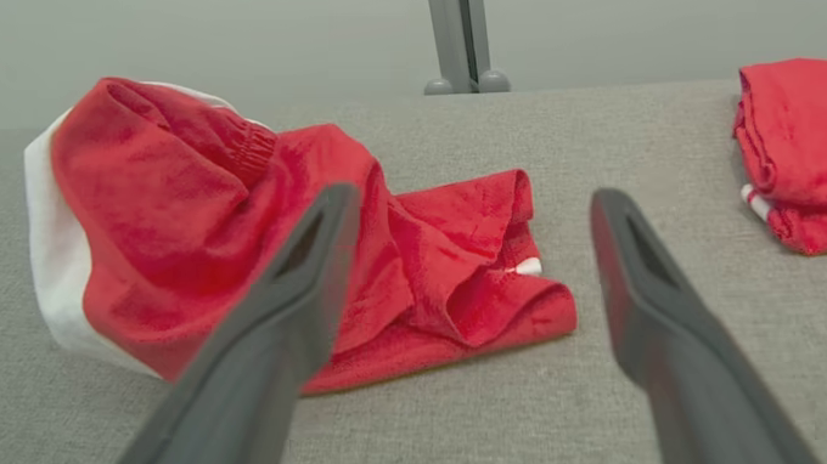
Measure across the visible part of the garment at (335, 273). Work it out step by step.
True size ≈ 19.8 cm
Edges: (28, 197), (570, 331)
Size in the image = √((570 - 28)² + (331 - 197)²) = 558 px
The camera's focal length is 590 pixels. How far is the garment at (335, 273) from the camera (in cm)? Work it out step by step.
Depth = focal length × true size / size in the image = 590 × 19.8 / 558 = 20.9 cm
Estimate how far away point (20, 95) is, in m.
0.835
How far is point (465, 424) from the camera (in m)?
0.214
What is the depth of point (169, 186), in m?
0.205
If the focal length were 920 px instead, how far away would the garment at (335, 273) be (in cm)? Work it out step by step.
Depth = focal length × true size / size in the image = 920 × 19.8 / 558 = 32.6 cm
